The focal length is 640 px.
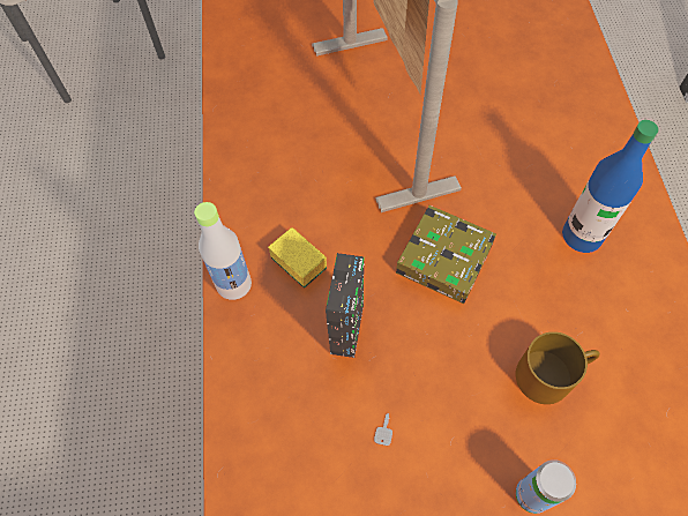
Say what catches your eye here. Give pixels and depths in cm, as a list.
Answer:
- key [383,433]: 98.4 cm
- bottle [222,254]: 97.3 cm
- can [546,486]: 81.5 cm

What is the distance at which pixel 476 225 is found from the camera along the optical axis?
111.3 cm

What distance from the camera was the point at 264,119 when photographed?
1.29 metres

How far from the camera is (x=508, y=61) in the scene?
1.36 meters

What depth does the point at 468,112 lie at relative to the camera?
1290 mm

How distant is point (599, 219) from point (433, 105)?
343 mm

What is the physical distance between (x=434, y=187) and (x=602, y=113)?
40.9cm

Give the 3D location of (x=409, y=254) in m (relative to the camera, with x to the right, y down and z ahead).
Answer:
(0.112, -0.006, 1.088)

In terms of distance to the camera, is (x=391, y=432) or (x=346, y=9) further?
(x=346, y=9)

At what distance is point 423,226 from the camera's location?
1114 mm

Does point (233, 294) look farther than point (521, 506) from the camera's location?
Yes

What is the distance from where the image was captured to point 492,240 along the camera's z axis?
1.10m

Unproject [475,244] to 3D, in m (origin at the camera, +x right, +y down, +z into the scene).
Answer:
(0.228, -0.024, 1.095)

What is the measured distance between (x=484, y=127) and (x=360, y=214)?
324mm

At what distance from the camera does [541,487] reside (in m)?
0.81

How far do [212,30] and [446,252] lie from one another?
0.74 meters

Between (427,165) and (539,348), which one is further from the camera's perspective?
(427,165)

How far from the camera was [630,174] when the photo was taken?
0.94 m
